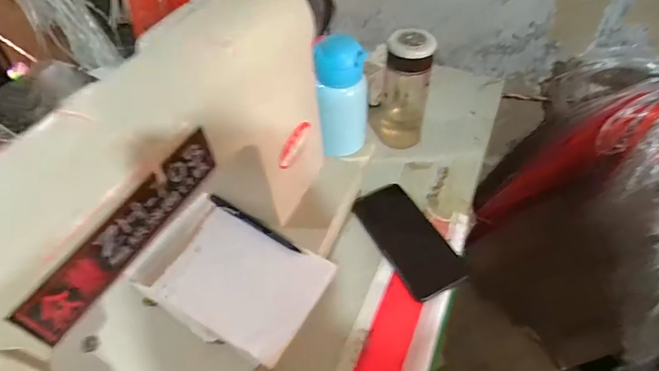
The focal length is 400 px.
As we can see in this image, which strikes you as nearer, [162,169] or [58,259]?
[58,259]

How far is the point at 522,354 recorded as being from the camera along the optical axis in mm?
840

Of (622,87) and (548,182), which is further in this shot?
(548,182)

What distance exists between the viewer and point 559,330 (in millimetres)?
878

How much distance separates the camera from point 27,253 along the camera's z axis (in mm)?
221

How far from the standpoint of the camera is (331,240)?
0.51 metres

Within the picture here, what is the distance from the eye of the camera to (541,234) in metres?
0.91

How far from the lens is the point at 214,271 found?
456mm

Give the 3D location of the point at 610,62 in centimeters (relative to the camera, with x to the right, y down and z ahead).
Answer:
(48.8, -21.5, 70.2)

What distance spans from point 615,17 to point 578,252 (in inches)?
16.95

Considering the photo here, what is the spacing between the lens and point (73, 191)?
0.24m

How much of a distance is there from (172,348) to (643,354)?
0.63m

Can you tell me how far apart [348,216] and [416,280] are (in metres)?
0.12

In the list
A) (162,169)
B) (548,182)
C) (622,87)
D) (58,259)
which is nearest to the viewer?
(58,259)

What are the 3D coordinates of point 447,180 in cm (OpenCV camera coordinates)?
(17.7, -0.8, 60.7)

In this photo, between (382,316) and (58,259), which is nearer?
(58,259)

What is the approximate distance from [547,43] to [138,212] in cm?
80.2

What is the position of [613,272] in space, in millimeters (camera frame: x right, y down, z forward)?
(489, 151, 696)

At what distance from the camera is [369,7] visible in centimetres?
85.7

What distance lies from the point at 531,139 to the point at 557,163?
0.311 ft

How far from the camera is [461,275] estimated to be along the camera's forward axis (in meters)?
0.49

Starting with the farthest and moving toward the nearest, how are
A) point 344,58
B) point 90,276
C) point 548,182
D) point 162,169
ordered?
point 548,182 > point 344,58 > point 162,169 > point 90,276

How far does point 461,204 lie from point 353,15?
1.691ft
